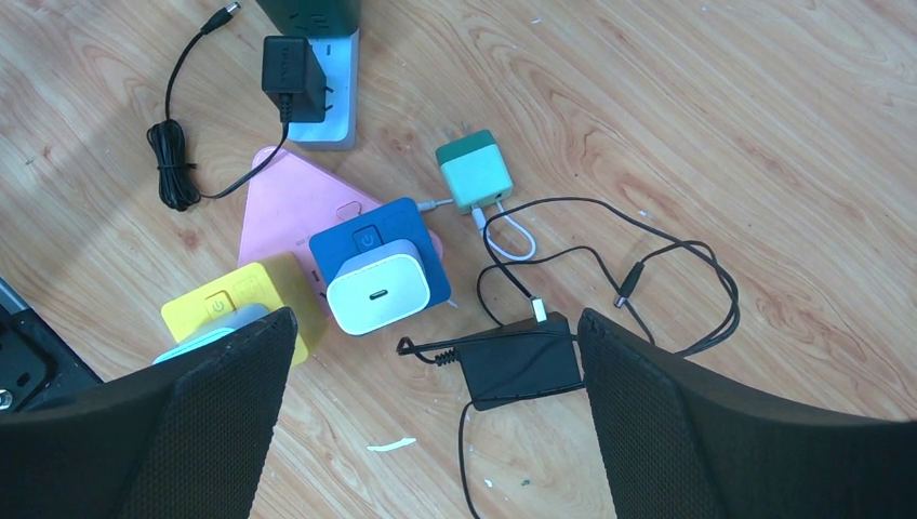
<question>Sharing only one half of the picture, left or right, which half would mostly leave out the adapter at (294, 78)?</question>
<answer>right</answer>
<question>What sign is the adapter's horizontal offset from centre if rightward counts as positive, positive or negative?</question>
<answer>negative</answer>
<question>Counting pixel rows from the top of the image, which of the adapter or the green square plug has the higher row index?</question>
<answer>the green square plug</answer>
